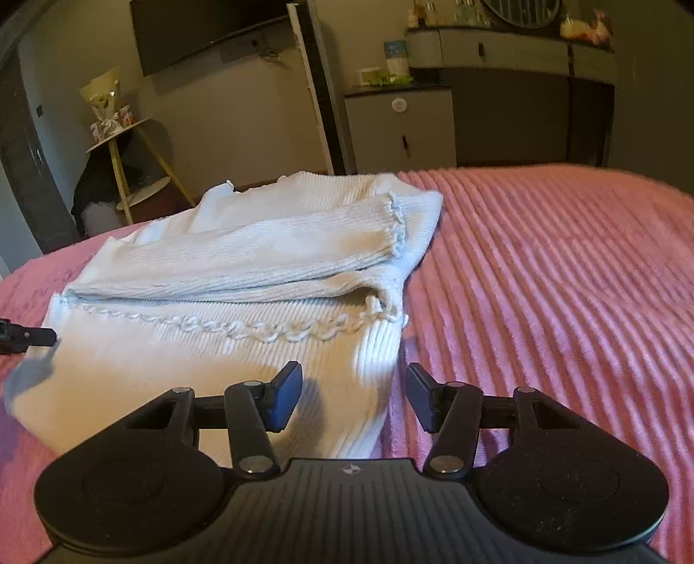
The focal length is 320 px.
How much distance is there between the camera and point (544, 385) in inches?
5.84

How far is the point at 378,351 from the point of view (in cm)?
16.8

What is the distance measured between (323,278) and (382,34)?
144.3cm

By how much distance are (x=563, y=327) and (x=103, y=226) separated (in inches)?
90.17

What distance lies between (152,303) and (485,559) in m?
0.32

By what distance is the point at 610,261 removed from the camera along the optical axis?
19.4 centimetres

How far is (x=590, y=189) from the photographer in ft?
0.89

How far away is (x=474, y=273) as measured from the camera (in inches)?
8.74

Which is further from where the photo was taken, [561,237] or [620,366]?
[561,237]

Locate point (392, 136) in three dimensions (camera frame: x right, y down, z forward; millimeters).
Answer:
(142, -594, 1112)

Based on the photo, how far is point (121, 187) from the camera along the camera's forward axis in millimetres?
1385

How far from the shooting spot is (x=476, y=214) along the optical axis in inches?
10.78

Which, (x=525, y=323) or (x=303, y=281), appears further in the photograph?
(x=303, y=281)

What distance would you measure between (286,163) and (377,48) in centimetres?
82.0

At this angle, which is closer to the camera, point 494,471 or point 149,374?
point 494,471

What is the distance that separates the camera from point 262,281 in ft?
0.82

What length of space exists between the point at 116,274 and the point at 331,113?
120.8 cm

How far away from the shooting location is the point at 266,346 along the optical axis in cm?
20.5

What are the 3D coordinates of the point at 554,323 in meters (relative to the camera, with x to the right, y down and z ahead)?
(0.121, 0.017, 0.169)

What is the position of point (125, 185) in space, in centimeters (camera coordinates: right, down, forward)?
(-137.7, -66.4, 152.1)

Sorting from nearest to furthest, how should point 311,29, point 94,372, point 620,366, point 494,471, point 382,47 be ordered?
point 494,471, point 620,366, point 94,372, point 311,29, point 382,47

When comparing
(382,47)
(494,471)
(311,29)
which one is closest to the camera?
(494,471)

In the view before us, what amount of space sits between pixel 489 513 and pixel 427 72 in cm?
139.3
